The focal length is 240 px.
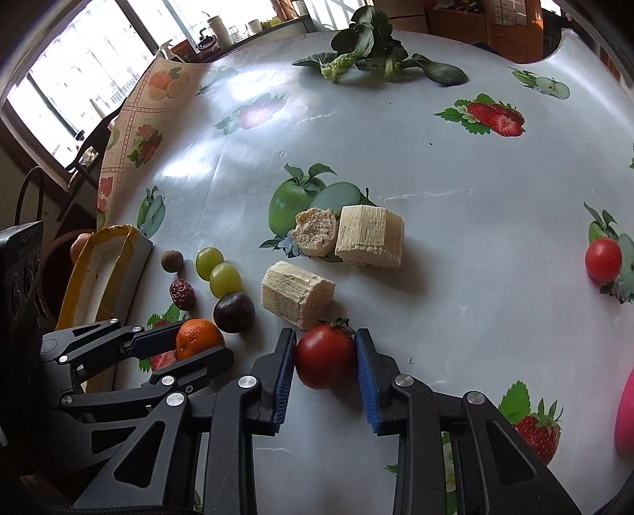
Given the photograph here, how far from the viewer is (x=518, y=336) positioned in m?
0.096

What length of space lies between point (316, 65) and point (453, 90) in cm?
17.5

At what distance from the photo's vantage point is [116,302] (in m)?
0.188

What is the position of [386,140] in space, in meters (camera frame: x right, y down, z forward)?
(0.052, -0.109, 0.175)

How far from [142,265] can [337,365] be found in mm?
250

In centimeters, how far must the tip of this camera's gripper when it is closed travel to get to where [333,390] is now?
2.8

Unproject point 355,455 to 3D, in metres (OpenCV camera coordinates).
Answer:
(0.016, 0.094, 0.099)

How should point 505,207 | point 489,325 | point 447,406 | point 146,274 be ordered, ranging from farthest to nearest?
point 146,274, point 505,207, point 489,325, point 447,406

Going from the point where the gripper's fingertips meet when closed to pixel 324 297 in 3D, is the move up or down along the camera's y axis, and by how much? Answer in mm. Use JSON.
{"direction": "up", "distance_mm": 23}

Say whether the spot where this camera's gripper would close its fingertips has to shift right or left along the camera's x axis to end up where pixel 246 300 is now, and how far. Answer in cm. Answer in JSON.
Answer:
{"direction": "left", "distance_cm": 4.9}

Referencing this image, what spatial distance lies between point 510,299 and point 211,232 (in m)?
0.233

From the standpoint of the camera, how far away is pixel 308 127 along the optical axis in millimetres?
203

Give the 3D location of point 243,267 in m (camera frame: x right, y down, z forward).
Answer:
(-0.060, -0.004, 0.178)

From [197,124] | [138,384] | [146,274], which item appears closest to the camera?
[138,384]

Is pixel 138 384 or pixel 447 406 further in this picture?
pixel 138 384

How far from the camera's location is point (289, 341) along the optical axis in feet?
0.356

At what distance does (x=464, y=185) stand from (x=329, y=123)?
0.134m

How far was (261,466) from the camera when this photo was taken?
10.8cm

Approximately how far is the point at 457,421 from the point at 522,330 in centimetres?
7.4

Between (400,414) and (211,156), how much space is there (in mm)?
289

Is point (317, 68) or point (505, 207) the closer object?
point (505, 207)

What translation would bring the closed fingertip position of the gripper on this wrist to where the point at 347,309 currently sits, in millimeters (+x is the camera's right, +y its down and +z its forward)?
(13, -16, 10)

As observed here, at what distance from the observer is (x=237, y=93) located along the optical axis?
26.1 centimetres

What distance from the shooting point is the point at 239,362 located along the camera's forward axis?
0.147 m

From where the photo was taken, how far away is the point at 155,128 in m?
0.316

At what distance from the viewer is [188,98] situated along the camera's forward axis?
30.9 centimetres
